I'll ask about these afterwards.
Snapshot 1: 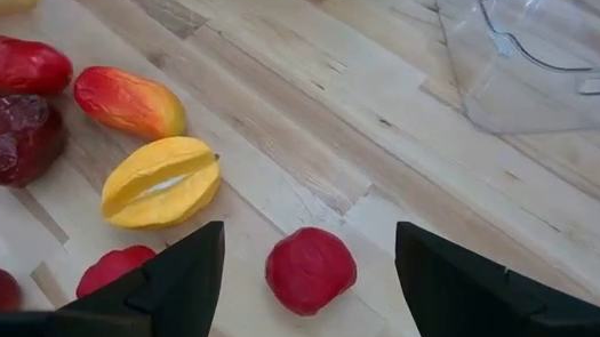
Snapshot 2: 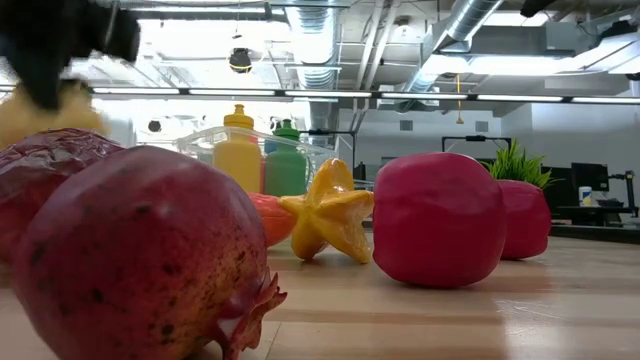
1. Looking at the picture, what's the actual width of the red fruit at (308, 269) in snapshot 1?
about 6.1 cm
